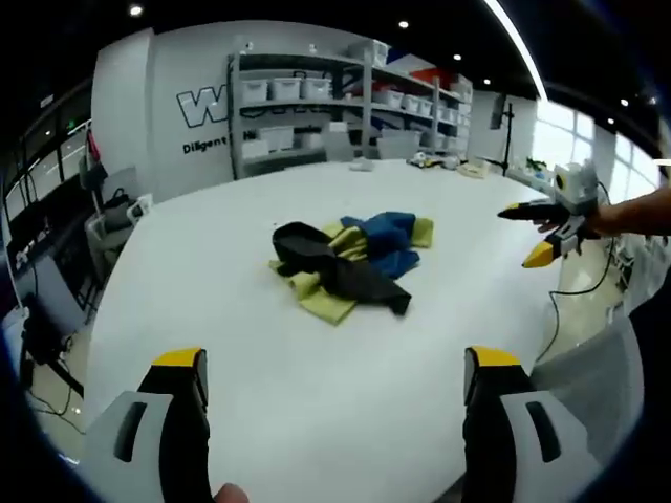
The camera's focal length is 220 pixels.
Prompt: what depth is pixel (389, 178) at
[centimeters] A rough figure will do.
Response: 95 centimeters

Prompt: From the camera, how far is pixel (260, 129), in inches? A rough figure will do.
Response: 77 inches

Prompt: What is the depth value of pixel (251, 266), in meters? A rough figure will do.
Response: 0.39 meters

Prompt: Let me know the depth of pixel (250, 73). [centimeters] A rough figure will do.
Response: 179 centimeters

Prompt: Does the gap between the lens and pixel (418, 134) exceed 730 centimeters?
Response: No

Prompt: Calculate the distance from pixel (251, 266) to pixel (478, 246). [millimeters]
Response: 505 millimeters

